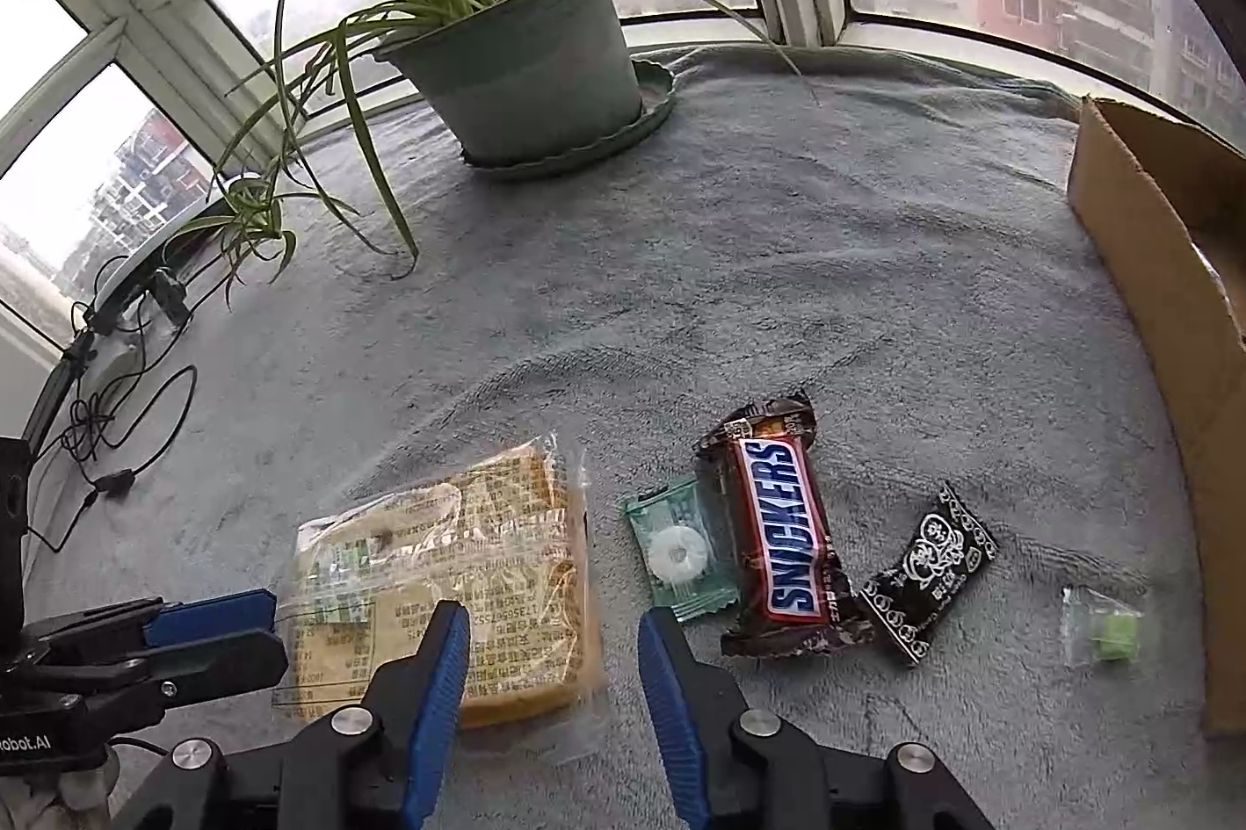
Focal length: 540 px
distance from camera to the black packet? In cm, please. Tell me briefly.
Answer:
Roughly 11.8 centimeters from the viewpoint.
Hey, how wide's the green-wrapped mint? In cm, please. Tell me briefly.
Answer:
I'd say 2.2 centimeters.
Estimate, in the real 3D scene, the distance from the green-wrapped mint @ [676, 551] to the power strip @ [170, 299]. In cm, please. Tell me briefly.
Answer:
Roughly 54.1 centimeters in a straight line.
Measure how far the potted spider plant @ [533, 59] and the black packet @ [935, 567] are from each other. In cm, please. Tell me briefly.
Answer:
I get 28.2 centimeters.
